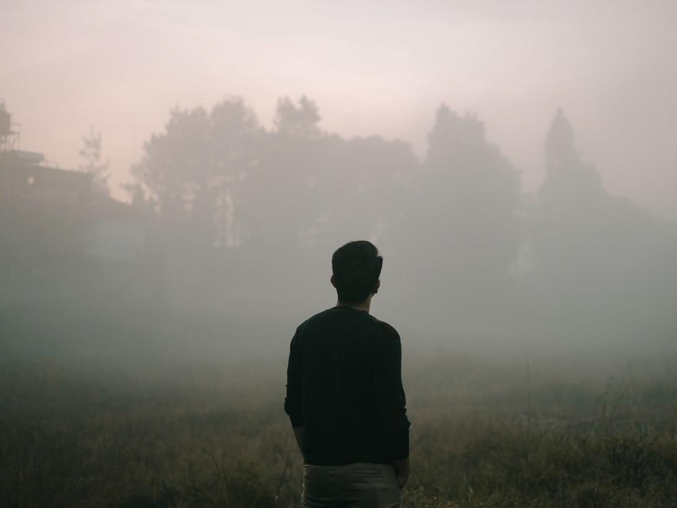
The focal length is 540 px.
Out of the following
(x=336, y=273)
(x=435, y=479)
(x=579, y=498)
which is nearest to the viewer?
(x=336, y=273)

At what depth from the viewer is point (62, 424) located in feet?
33.0

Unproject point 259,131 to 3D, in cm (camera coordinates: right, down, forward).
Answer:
(-730, -1137, 5028)

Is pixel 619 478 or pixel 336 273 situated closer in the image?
pixel 336 273

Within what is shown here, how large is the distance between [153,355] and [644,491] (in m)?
21.3

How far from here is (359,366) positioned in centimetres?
270

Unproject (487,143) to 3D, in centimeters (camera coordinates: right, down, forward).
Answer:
(1313, -975, 4730)

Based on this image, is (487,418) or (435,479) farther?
(487,418)

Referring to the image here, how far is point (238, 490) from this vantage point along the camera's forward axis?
631 centimetres

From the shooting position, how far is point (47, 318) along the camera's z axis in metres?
26.7

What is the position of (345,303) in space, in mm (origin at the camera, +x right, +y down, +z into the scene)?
(37, 265, 2898)

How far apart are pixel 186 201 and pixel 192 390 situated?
3729cm

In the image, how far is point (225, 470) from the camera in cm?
673

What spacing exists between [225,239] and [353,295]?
4835 cm

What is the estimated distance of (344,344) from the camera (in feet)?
8.91

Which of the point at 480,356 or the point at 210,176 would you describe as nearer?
the point at 480,356

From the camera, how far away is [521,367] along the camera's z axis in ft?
63.3

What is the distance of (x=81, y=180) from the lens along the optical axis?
3935 centimetres

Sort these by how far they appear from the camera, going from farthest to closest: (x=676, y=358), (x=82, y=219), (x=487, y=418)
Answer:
(x=82, y=219)
(x=676, y=358)
(x=487, y=418)

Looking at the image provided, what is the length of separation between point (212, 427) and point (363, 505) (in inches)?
328

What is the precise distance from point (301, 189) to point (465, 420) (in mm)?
38245

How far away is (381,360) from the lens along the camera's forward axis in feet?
8.77

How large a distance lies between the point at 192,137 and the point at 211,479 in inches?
1883
